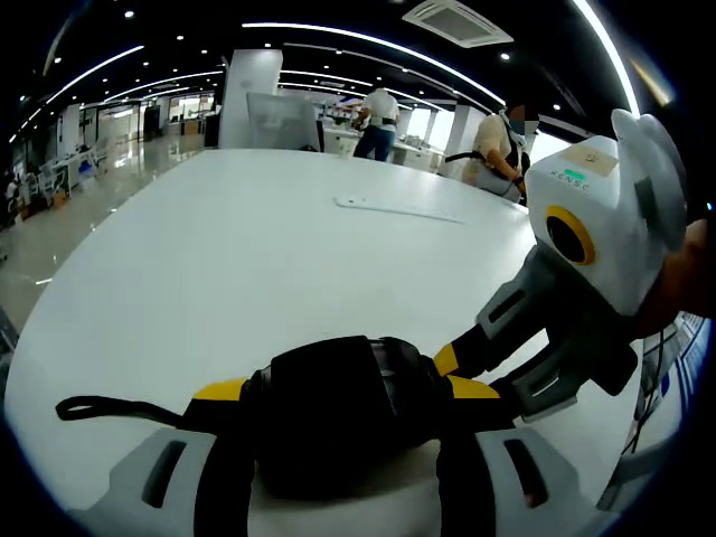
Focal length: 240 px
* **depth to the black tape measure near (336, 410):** 2.6 inches
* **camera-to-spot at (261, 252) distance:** 11.0 inches
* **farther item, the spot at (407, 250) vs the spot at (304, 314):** the spot at (407, 250)
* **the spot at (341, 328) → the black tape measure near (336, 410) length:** 5.5 inches
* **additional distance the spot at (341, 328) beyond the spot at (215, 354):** 1.9 inches
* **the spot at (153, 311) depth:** 6.8 inches
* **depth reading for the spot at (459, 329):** 8.8 inches
